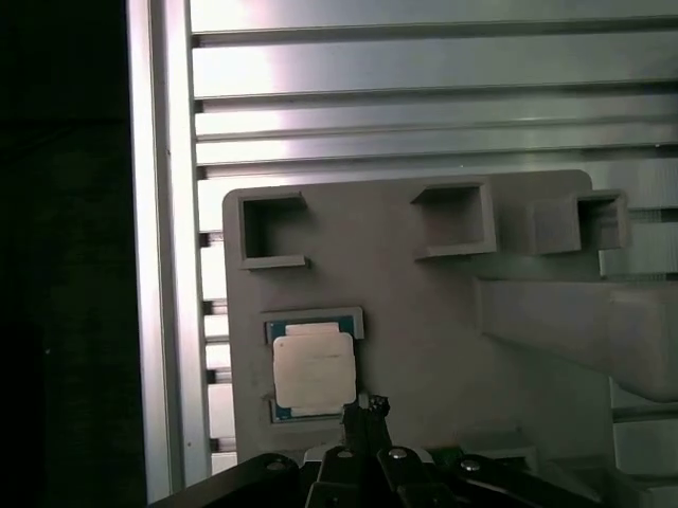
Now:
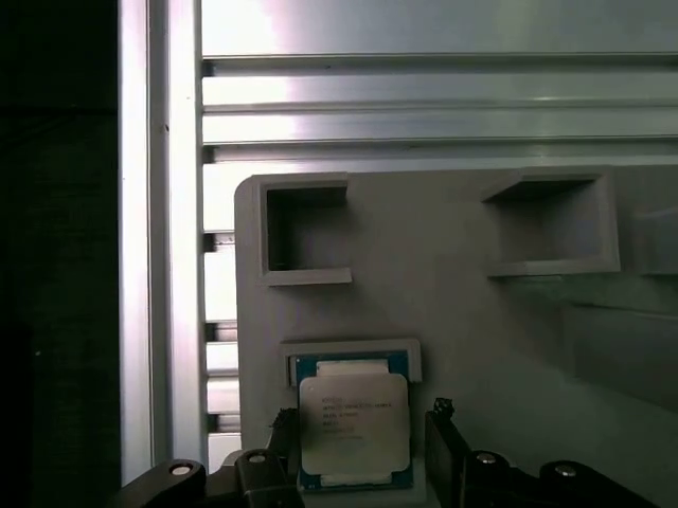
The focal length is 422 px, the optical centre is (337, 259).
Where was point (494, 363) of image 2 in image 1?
[422, 325]
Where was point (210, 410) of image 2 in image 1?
[208, 367]
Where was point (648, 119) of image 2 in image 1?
[540, 135]
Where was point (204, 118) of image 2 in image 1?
[197, 144]
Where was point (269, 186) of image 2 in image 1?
[245, 198]
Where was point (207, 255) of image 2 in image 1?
[203, 249]
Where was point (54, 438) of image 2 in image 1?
[66, 431]
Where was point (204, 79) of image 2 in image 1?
[197, 115]
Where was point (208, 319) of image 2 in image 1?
[205, 298]
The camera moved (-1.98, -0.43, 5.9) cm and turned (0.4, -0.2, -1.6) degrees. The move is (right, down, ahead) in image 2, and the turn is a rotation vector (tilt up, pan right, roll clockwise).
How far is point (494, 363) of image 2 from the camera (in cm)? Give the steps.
In image 1: (422, 325)
Lens distortion: small
Corrected for the turn = (422, 325) rotated by (-0.4, 0.2, 1.6) degrees = (422, 330)
Disparity in x = 422 - 494 = -72 px
Pixels from centre = 422 - 337 = 85 px
Depth = (focal length × move right - pixels from centre × move ahead) / disparity = (422 × (-1.98) - 85 × 5.9) / (-72) = (-835.56 - 501.5) / (-72) = -1337.06 / (-72) = 18.6 cm
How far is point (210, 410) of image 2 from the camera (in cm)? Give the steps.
In image 1: (208, 367)
Lens distortion: small
Corrected for the turn = (208, 367) rotated by (-0.4, 0.2, 1.6) degrees = (206, 366)
Disparity in y = 366 - 410 = -44 px
Pixels from centre = 366 - 259 = 107 px
Depth = (focal length × move down - pixels from centre × move ahead) / disparity = (422 × (-0.43) - 107 × 5.9) / (-44) = (-181.46 - 631.3) / (-44) = -812.76 / (-44) = 18.5 cm
